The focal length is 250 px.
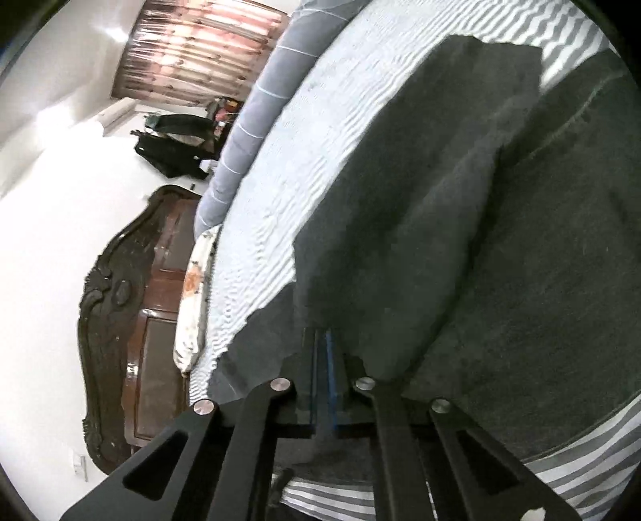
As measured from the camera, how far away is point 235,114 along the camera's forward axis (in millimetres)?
2307

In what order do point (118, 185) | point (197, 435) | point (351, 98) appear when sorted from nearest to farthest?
1. point (197, 435)
2. point (351, 98)
3. point (118, 185)

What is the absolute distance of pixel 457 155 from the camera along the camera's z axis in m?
0.134

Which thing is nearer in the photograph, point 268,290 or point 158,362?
point 268,290

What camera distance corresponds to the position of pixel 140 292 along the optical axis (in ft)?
3.920

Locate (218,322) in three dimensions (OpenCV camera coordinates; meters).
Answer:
(-0.292, 0.149, 0.664)

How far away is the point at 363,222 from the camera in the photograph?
0.166 metres

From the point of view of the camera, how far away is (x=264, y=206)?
53.2cm

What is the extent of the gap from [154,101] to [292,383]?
3893 millimetres

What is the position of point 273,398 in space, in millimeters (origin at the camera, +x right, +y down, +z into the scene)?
(-15, 42, 73)

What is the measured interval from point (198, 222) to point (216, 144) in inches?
54.74

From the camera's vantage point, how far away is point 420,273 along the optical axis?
14.1cm

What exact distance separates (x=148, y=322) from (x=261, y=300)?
113.7 cm

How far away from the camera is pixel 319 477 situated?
0.164 metres

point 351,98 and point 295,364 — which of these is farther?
point 351,98

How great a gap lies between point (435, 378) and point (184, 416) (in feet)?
0.412

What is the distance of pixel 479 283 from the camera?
112mm
